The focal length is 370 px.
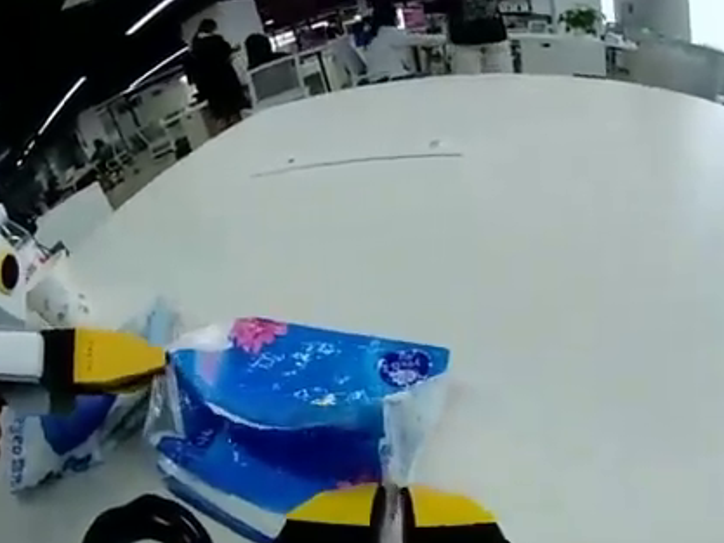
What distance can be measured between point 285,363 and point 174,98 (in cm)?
561.3

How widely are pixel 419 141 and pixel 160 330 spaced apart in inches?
13.98

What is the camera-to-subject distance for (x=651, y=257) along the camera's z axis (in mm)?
187

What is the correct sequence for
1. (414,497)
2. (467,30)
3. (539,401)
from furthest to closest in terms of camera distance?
(467,30) → (539,401) → (414,497)

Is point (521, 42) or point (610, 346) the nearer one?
point (610, 346)

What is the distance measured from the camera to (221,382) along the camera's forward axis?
15.7 cm

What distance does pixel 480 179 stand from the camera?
0.32 metres

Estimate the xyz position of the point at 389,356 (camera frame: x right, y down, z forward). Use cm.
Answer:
(1.2, 3.6, 15.4)

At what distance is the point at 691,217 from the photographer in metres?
0.21

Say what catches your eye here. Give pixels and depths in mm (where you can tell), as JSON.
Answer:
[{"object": "blue pack", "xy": [301, 406], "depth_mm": 140}, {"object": "white-and-blue pack", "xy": [65, 431]}, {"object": "table", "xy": [596, 252], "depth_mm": 203}]

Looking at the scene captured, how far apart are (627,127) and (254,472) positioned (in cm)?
55.7

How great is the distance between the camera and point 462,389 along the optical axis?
155 mm

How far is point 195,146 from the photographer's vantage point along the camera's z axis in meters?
3.92

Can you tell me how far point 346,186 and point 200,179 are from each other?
0.36 m

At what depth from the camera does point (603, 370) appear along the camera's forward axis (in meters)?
0.14

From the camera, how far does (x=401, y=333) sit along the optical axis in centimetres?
19.2

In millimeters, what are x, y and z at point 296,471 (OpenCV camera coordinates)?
(-28, 80, 132)

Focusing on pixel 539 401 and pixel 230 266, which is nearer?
pixel 539 401
